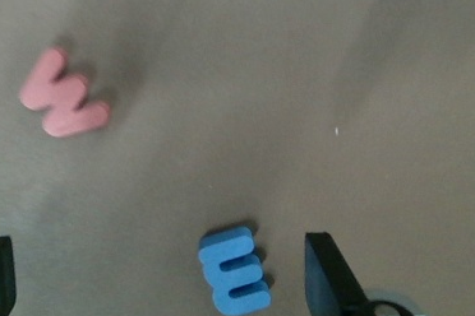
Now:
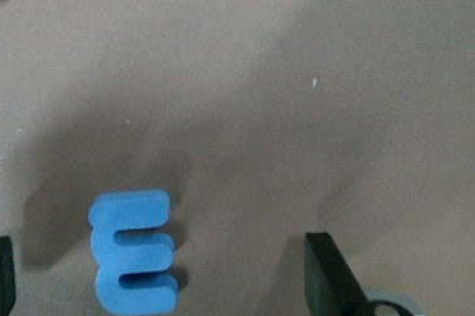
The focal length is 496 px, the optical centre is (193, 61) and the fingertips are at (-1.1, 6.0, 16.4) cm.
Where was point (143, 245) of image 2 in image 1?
[240, 267]
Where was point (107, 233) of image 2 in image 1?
[215, 266]
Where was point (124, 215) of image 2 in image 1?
[224, 252]
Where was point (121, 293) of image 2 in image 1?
[232, 302]
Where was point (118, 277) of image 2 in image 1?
[227, 292]
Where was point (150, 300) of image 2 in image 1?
[252, 301]
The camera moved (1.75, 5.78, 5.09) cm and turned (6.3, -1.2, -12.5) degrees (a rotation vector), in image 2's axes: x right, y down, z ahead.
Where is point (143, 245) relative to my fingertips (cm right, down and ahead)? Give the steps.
Match in image 1: (240, 267)
Lens distortion: small
With the camera's turn undone = (240, 267) rotated by (-6.3, 1.2, 12.5) degrees = (199, 341)
Parallax in y = 341 - 245 = 96 px
Pixels from centre = 341 - 61 = 280 px
Depth = (focal length * move down - pixels from centre * move ahead) / parallax = (496 * 5.78 - 280 * 5.09) / 96 = (2866.88 - 1425.2) / 96 = 1441.68 / 96 = 15.0 cm
Right of the camera = (x - centre x) * depth / focal length = (143 - 193) * 15.0 / 496 = -1.5 cm
Down from the camera = (y - centre y) * depth / focal length = (245 - 61) * 15.0 / 496 = 5.6 cm
From the fingertips = (right, down, depth) - fingertips = (-1.5, 5.6, 15.0) - (-1.1, 6.0, 16.4) = (-0.4, -0.4, -1.4) cm
Is that point where the fingertips would close? yes
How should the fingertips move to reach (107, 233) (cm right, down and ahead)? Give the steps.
Match in image 1: (215, 266)
Lens distortion: small
With the camera's turn undone = (215, 266) rotated by (-6.3, 1.2, 12.5) degrees = (173, 334)
Parallax in y = 334 - 233 = 101 px
Pixels from centre = 334 - 61 = 273 px
Depth = (focal length * move down - pixels from centre * move ahead) / parallax = (496 * 5.78 - 273 * 5.09) / 101 = (2866.88 - 1389.57) / 101 = 1477.31 / 101 = 14.6 cm
Right of the camera = (x - centre x) * depth / focal length = (107 - 193) * 14.6 / 496 = -2.5 cm
Down from the camera = (y - centre y) * depth / focal length = (233 - 61) * 14.6 / 496 = 5.1 cm
From the fingertips = (right, down, depth) - fingertips = (-2.5, 5.1, 14.6) - (-1.1, 6.0, 16.4) = (-1.4, -0.9, -1.8) cm
Is that point where the fingertips would close? maybe
